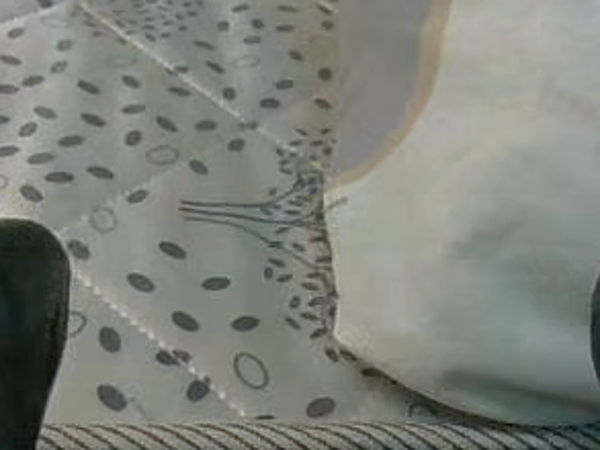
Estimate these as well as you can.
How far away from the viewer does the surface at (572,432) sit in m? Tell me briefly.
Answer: The depth of the surface at (572,432) is 0.214 m.
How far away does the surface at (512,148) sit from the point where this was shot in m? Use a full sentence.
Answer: From the look of it, the surface at (512,148) is 0.182 m from the camera.
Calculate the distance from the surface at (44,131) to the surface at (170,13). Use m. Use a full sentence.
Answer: The direct distance between the surface at (44,131) and the surface at (170,13) works out to 0.098 m.
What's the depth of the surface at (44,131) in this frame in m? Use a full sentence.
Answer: The camera is separated from the surface at (44,131) by 0.277 m.
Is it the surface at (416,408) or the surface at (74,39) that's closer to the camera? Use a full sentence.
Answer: Out of the surface at (416,408) and the surface at (74,39), closest to the camera is the surface at (416,408).
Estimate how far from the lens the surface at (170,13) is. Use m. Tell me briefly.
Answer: The depth of the surface at (170,13) is 0.349 m.
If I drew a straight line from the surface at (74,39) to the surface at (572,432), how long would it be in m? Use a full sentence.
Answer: The actual distance between the surface at (74,39) and the surface at (572,432) is close to 0.224 m.
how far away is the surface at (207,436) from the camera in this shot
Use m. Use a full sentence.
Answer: In camera coordinates, the surface at (207,436) has a depth of 0.199 m.
